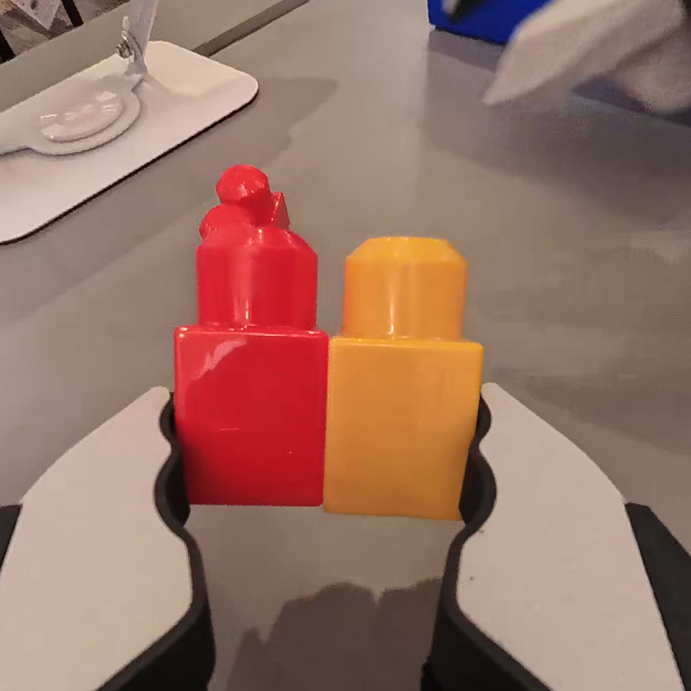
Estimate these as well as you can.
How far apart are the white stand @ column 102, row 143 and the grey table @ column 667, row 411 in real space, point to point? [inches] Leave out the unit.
15.0
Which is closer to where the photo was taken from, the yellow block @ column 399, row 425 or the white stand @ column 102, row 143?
yellow block
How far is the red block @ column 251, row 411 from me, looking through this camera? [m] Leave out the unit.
0.112
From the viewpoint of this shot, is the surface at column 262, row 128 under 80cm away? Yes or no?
yes
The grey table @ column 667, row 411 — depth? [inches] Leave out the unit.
8.4
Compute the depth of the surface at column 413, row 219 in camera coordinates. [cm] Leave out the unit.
31.1
